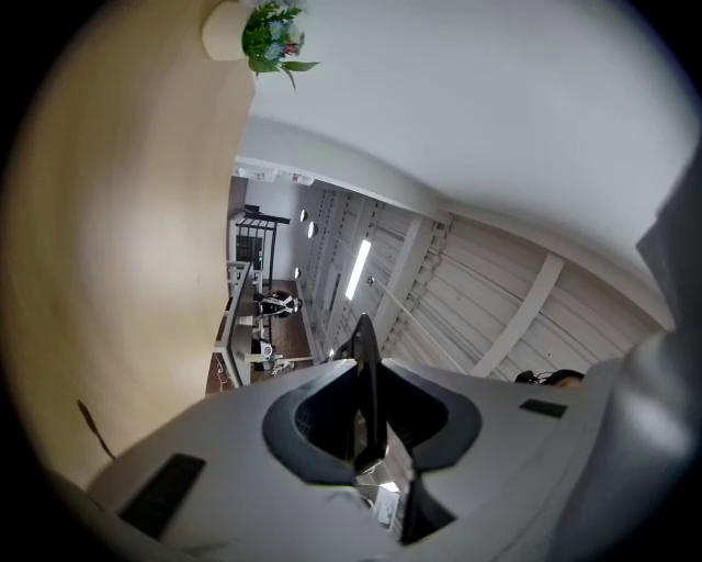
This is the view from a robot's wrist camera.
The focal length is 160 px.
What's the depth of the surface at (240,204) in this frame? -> about 3.58 metres
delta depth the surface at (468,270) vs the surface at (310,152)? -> about 0.83 metres
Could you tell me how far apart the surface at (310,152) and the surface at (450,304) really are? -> about 2.25 metres
